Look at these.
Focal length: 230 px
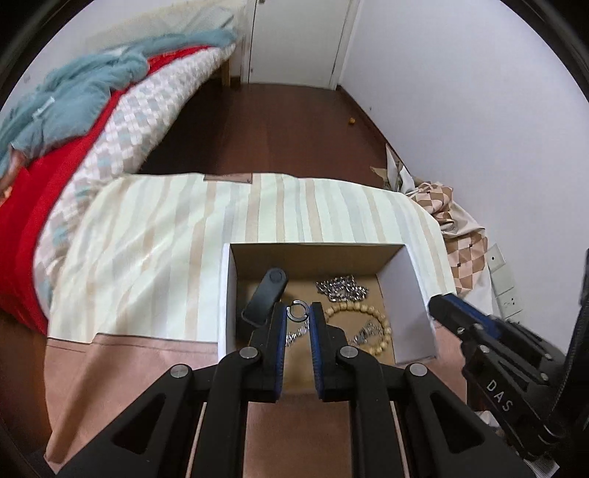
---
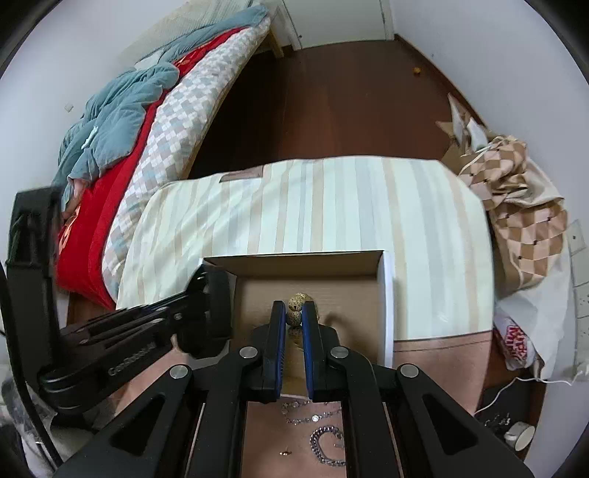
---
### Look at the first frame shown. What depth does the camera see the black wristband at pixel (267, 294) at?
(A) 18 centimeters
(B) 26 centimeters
(A)

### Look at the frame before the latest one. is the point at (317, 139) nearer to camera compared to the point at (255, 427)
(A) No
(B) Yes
(A)

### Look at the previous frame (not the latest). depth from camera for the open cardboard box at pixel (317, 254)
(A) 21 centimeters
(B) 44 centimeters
(A)

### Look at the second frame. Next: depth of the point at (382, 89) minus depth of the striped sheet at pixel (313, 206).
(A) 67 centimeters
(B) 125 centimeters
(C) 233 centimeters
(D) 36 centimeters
(A)

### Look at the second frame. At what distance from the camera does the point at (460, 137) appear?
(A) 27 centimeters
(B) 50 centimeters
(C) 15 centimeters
(B)

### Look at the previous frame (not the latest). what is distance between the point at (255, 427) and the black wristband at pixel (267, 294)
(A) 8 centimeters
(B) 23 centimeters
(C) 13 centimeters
(C)

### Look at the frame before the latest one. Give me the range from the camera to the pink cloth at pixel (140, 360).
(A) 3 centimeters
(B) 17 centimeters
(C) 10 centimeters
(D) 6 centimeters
(B)

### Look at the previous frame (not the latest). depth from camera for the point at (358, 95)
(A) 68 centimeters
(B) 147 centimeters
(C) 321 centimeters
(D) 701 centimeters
(B)

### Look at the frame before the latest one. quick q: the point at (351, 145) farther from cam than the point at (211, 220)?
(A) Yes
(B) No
(A)

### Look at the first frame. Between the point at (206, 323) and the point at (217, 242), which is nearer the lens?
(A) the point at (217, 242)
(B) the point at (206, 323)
(B)

